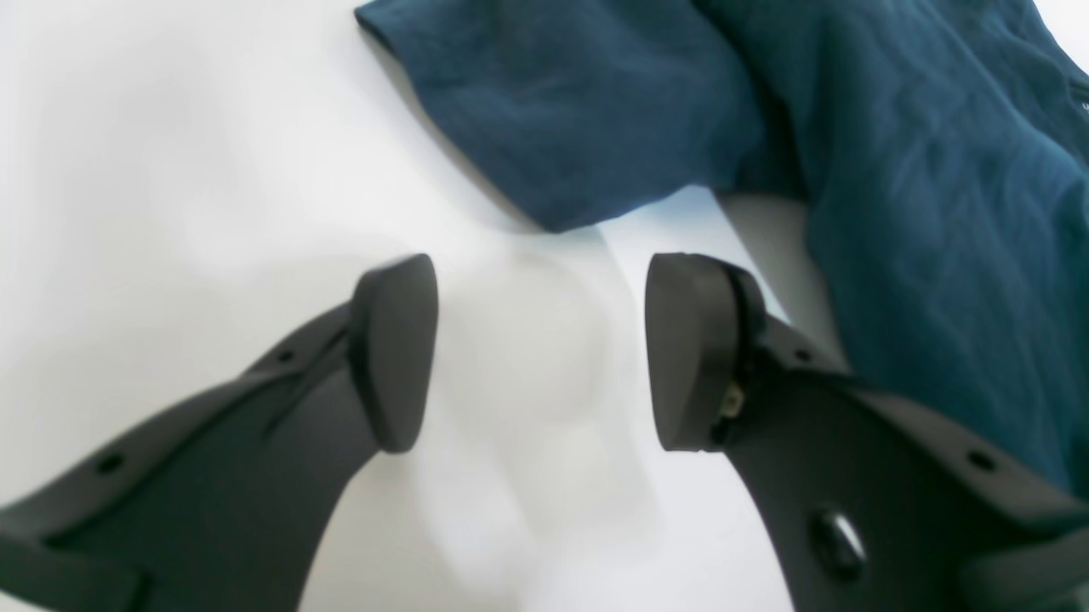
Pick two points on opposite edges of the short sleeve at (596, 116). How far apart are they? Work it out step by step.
True size ≈ 9.1 cm
Edge pixels: (430, 116), (759, 116)
Size in pixels = 759 - 430 = 329 px
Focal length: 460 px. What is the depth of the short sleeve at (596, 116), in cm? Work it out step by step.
Distance = focal length · true size / size in pixels = 460 · 9.1 / 329 = 12.7 cm
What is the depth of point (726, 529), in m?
0.12
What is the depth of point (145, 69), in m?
0.12
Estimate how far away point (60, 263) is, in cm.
10.4
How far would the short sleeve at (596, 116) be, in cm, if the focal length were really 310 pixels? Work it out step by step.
Distance = focal length · true size / size in pixels = 310 · 9.1 / 329 = 8.6 cm
